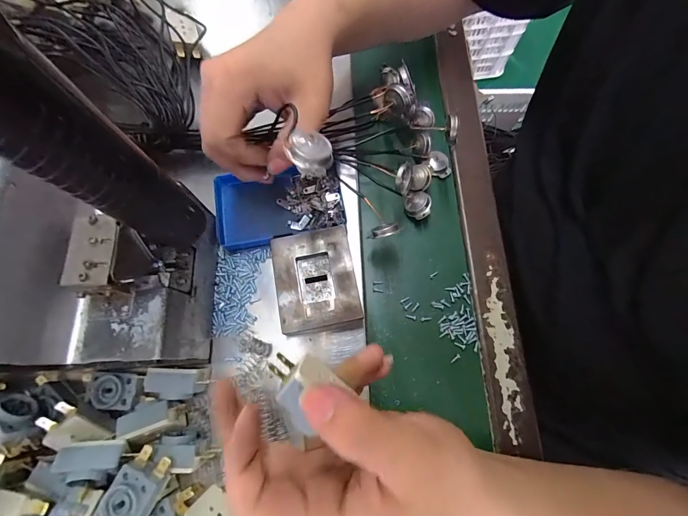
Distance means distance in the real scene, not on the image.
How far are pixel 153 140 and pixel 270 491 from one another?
0.29m

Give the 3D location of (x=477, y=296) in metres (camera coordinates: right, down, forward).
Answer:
(0.124, 0.036, 0.309)

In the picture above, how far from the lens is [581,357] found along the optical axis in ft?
0.99

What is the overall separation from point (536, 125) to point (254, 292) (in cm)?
30.2

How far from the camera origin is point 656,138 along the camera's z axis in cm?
21.6

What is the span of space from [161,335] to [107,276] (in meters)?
0.05

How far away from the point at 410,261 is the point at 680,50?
0.763 feet

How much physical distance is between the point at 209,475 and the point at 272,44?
0.984 feet

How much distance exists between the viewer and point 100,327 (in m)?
0.21

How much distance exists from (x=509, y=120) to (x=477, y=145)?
0.86m

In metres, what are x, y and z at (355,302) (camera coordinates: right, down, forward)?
(0.009, 0.035, 0.265)

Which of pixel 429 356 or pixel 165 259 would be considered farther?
pixel 429 356

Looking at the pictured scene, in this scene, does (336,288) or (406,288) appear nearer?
(336,288)

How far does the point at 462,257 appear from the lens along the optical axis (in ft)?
1.06

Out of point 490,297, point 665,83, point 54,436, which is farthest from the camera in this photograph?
point 490,297

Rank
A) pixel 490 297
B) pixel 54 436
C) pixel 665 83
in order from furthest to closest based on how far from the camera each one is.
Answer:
pixel 490 297 > pixel 54 436 > pixel 665 83

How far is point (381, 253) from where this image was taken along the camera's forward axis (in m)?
0.33

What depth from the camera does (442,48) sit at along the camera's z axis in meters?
0.40

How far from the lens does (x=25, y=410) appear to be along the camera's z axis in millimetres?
244

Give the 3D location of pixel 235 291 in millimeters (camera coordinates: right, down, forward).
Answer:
(-94, 29, 295)

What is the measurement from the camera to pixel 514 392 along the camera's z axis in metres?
0.28

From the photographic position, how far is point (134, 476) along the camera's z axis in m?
0.22
